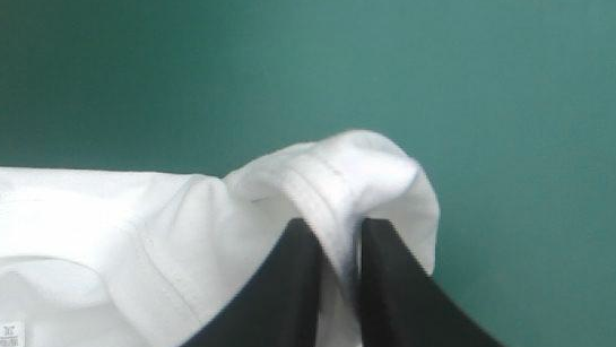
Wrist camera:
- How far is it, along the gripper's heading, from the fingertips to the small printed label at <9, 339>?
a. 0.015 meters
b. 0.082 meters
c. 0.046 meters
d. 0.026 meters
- c.
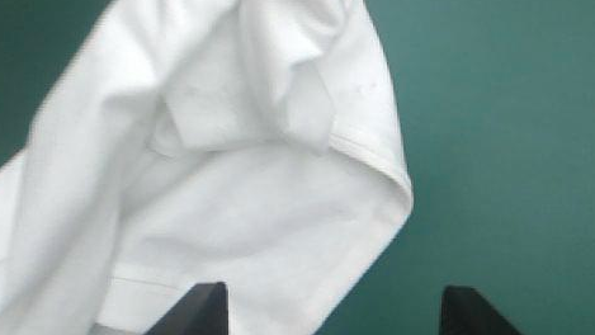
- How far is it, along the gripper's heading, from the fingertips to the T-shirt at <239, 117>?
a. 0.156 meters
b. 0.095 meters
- b.
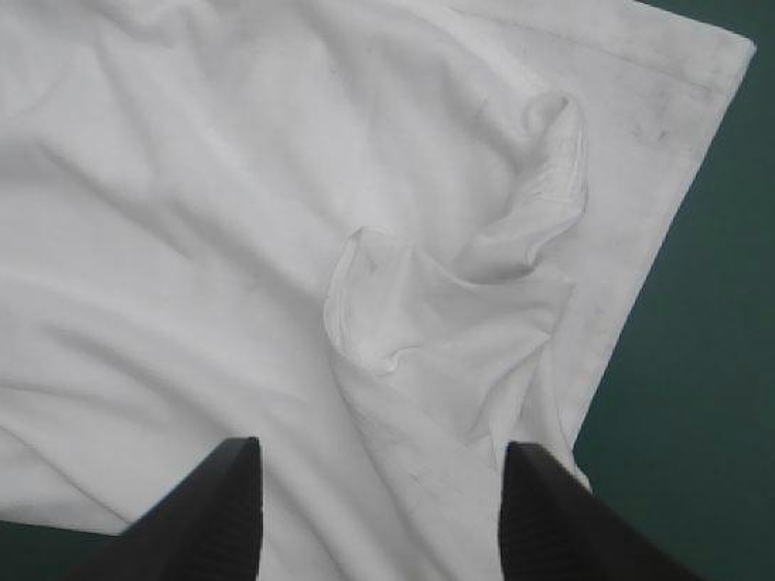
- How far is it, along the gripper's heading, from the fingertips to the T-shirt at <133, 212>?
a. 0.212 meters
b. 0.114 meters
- a.
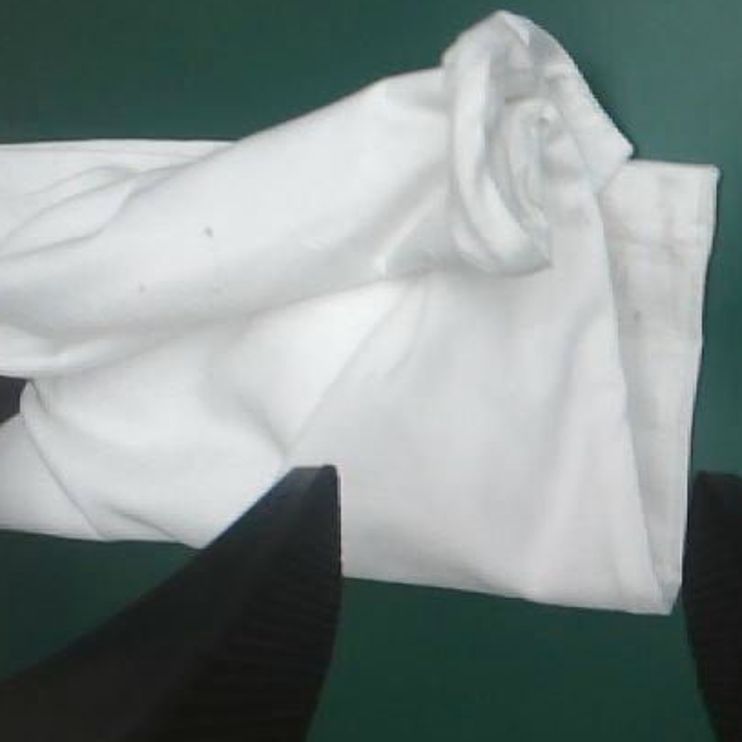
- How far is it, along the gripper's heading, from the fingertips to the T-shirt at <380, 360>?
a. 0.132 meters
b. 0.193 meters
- a.
